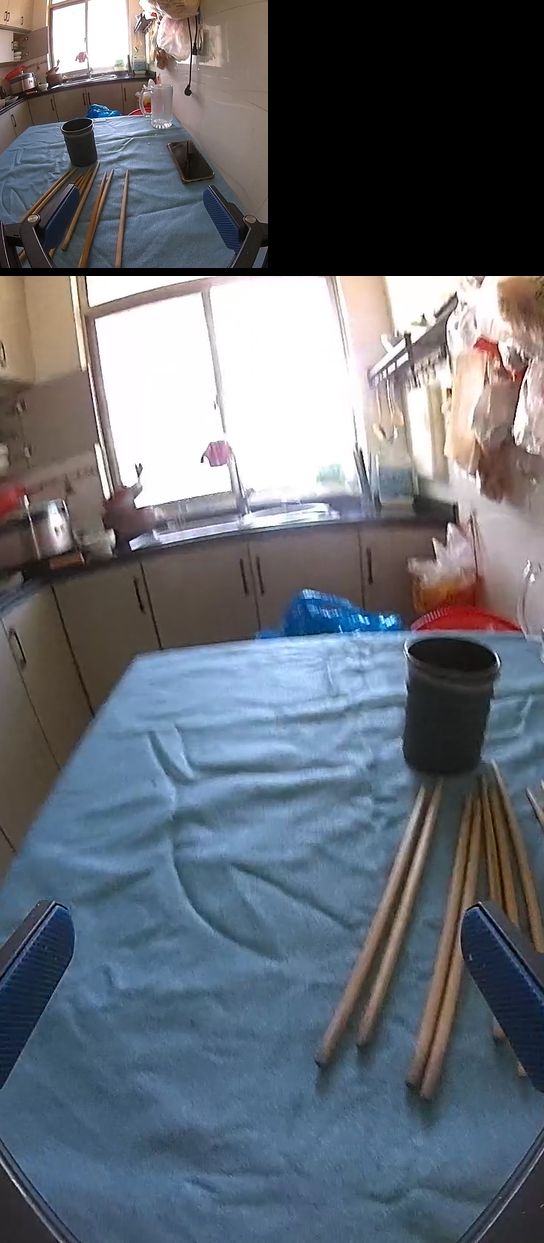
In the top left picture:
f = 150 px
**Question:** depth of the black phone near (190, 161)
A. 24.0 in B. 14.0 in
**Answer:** B.

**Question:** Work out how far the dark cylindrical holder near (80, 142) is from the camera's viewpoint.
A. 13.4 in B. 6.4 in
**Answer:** A.

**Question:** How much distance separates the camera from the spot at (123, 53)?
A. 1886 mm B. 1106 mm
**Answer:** A.

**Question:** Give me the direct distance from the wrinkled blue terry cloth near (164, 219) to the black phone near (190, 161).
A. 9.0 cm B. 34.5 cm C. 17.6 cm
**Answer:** C.

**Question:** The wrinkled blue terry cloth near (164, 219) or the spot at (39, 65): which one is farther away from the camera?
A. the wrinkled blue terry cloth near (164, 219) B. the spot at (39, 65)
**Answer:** B.

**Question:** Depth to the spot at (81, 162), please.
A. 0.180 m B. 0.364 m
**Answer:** B.

